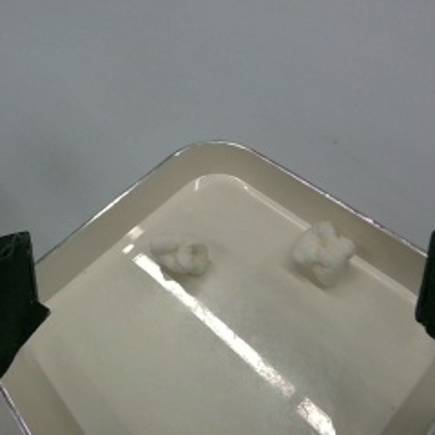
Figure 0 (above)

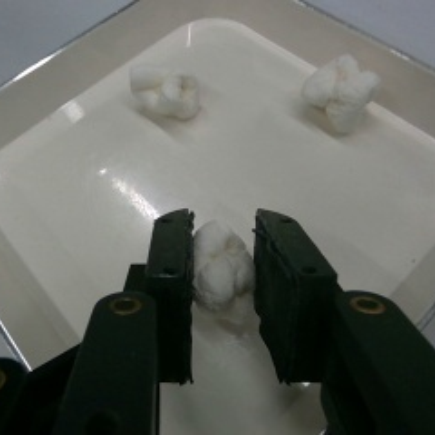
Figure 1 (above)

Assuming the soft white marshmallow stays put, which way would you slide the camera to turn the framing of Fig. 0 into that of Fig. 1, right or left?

Right

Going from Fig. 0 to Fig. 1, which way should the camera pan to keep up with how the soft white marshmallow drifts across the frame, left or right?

Left

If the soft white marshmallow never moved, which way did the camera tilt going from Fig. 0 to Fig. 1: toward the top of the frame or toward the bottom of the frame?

Toward the bottom of the frame

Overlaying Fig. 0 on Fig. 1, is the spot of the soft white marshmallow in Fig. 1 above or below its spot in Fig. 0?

Above

